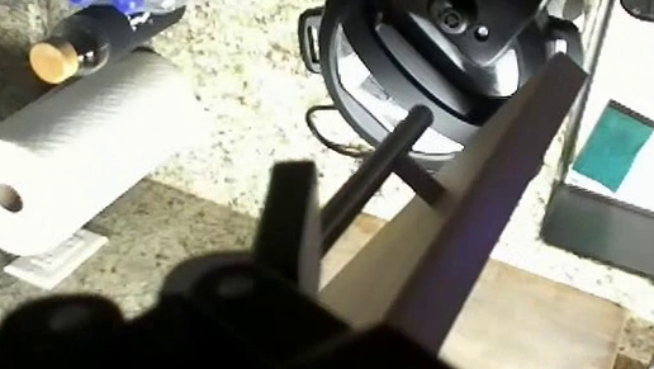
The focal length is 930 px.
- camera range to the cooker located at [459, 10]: 0.79 m
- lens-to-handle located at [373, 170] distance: 0.36 m
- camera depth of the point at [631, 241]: 1.20 m
